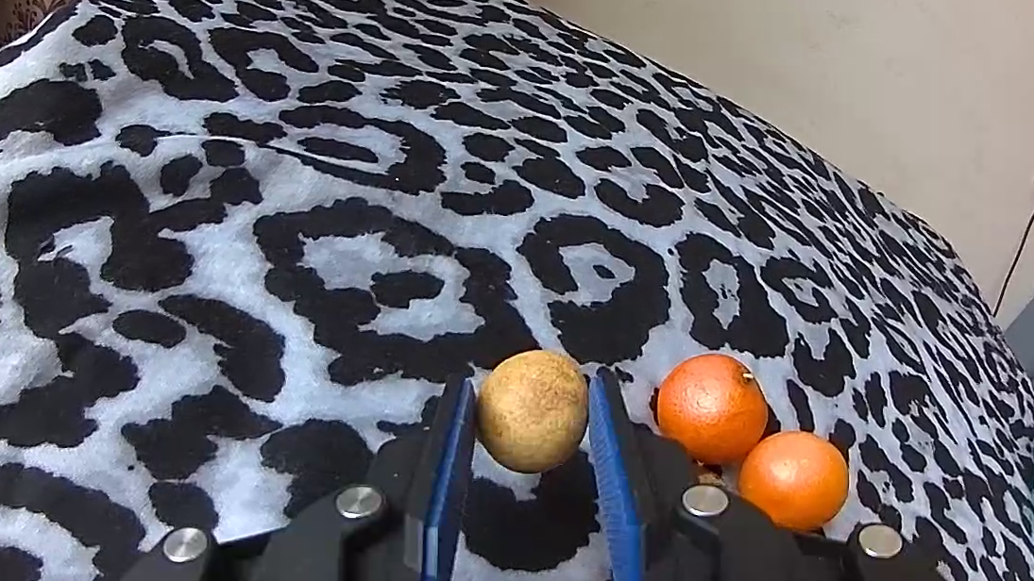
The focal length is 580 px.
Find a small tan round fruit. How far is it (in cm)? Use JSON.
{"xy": [534, 405], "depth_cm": 11.9}
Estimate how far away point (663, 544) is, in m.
0.073
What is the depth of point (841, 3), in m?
0.860
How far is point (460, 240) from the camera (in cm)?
21.8
